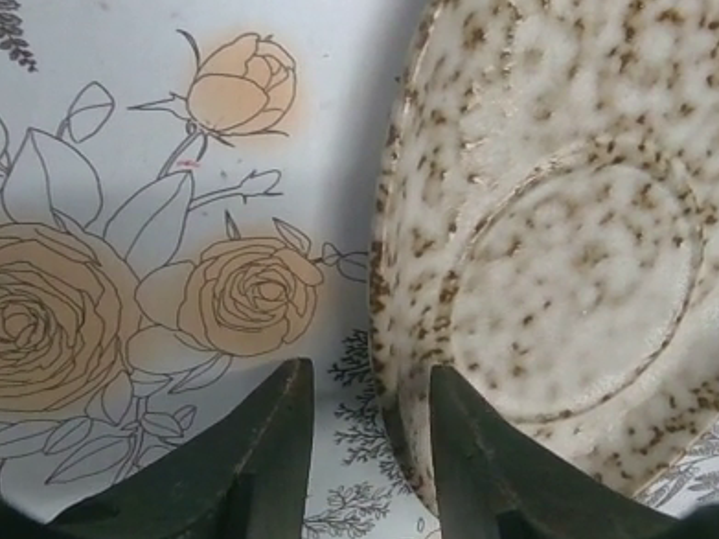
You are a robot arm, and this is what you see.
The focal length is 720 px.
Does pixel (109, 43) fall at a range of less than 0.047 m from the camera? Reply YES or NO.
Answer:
NO
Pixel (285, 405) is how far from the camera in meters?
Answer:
0.116 m or so.
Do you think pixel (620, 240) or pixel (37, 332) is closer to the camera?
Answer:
The nearer one is pixel (37, 332).
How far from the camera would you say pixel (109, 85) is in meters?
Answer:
0.116 m.
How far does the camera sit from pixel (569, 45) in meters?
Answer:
0.132 m or so.
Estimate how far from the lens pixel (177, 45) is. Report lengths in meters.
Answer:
Approximately 0.117 m.
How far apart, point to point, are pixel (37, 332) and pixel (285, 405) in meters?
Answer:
Approximately 0.049 m.
